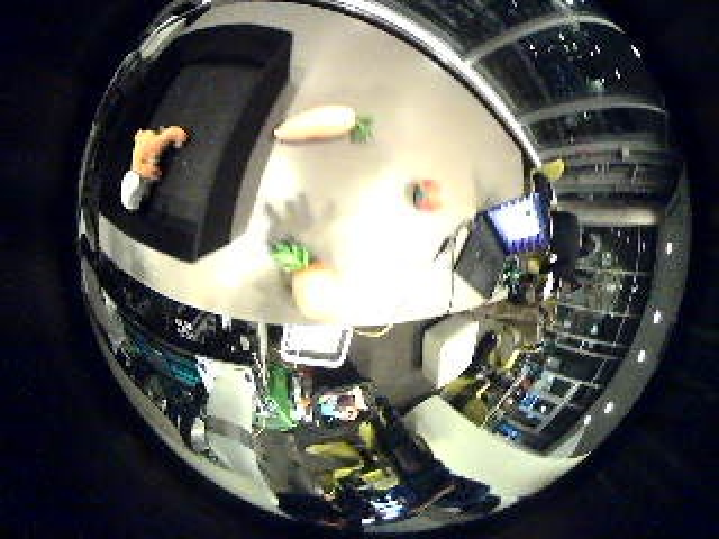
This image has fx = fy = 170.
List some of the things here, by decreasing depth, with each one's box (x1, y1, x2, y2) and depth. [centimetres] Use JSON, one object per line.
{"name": "white chair", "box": [422, 314, 479, 389], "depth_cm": 109.5}
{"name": "orange carrot", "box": [274, 106, 371, 141], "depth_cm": 28.3}

